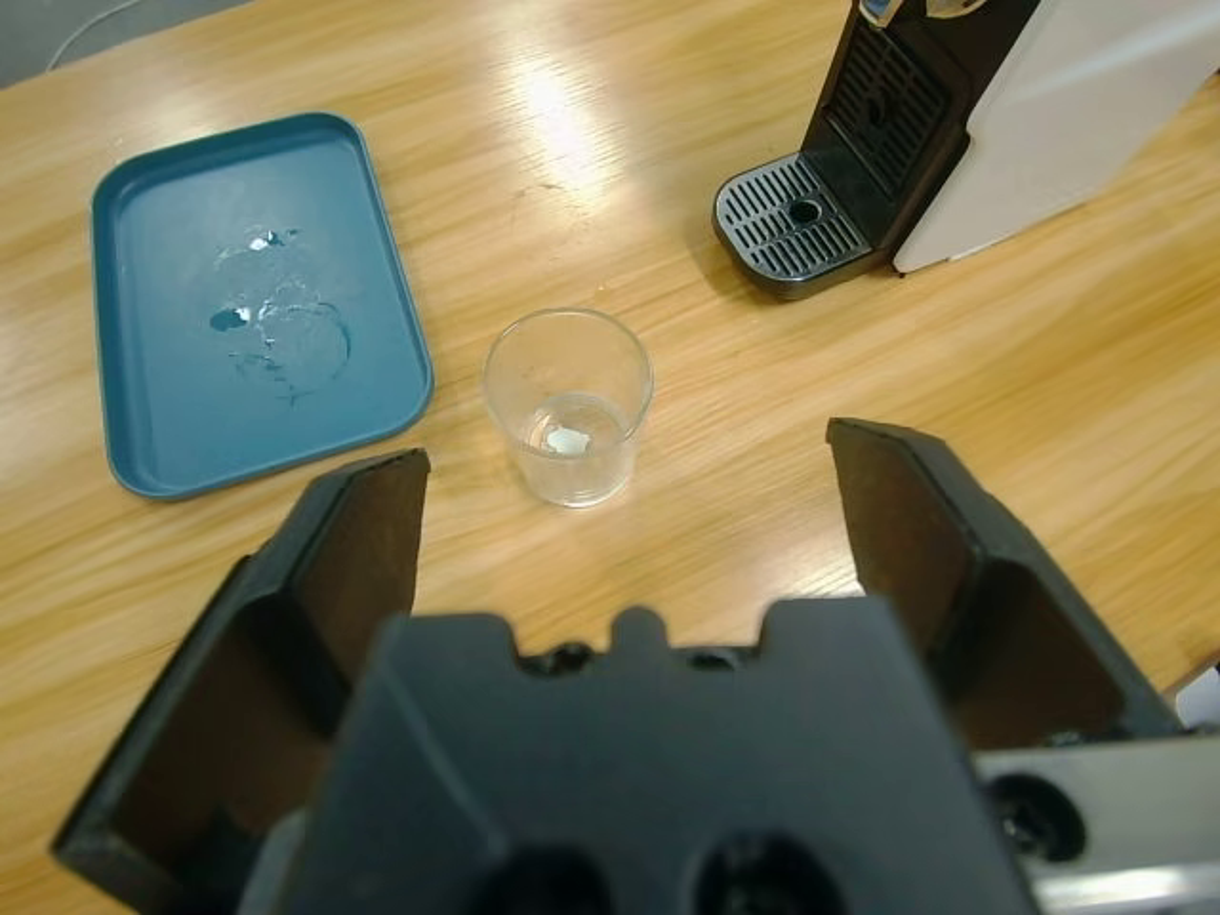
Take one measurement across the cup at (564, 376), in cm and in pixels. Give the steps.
True size ≈ 9.4 cm
Edges: (532, 312), (619, 486)
Apparent size = √((619 - 532)² + (486 - 312)²) = 195 px
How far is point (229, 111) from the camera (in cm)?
37.5
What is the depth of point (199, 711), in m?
0.063
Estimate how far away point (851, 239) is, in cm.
33.5
